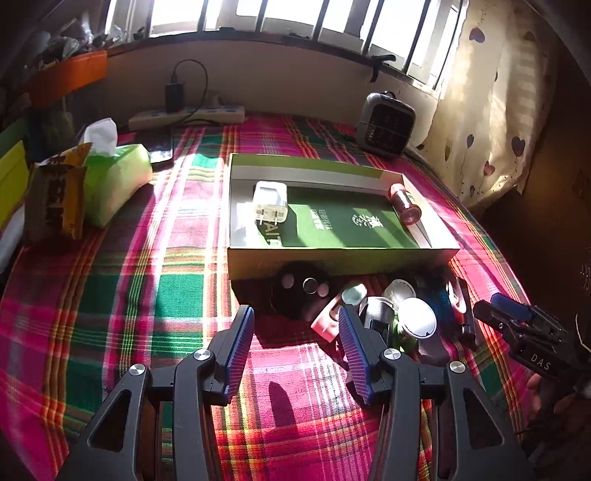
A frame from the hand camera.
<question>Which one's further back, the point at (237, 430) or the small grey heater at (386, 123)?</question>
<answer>the small grey heater at (386, 123)</answer>
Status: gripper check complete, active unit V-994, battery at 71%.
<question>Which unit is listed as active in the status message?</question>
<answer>V-994</answer>
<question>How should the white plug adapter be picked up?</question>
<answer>Gently, gripping it by its sides.</answer>
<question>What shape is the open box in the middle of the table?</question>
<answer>It is a shallow rectangle with low sides.</answer>
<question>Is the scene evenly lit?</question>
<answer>No, bright sunlight falls across parts of the table while the edges of the room stay dark.</answer>
